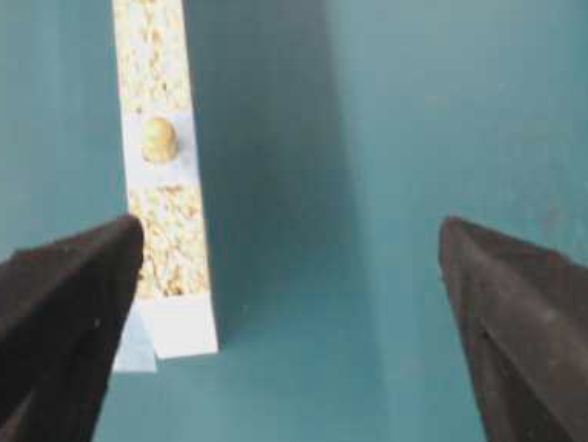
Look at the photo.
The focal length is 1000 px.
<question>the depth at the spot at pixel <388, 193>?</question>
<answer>Depth: 29.1 centimetres.</answer>
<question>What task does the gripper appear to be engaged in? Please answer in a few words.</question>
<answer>Possibly approaching a long, narrow object</answer>
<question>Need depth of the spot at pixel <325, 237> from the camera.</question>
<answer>Its depth is about 28.7 centimetres.</answer>
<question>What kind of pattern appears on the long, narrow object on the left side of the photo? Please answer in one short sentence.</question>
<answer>It has speckled sections in tan and white, separated by a plain white section.</answer>
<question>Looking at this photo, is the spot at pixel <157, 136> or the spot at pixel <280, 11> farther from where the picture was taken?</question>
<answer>The spot at pixel <280, 11> is more distant.</answer>
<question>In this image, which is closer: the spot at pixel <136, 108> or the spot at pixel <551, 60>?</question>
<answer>That would be the spot at pixel <136, 108>.</answer>
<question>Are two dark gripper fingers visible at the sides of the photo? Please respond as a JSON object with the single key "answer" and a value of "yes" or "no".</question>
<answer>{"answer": "yes"}</answer>
